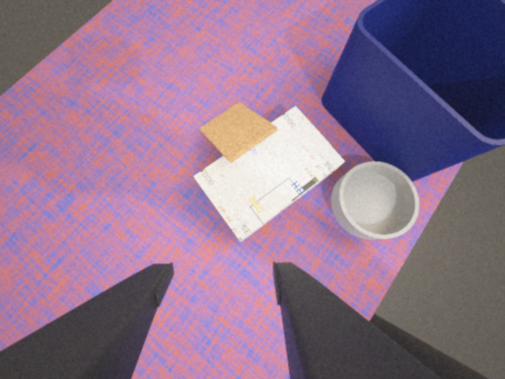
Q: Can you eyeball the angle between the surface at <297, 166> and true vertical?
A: 90°
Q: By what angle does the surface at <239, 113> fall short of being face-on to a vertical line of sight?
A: 29°
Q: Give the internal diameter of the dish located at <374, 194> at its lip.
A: 0.073m
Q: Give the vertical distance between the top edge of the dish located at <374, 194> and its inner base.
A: 0.021m
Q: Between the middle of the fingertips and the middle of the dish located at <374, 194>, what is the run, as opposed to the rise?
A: 0.150m
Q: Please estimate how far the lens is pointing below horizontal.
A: 76°
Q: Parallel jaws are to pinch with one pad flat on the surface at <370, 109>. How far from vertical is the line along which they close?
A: 90°
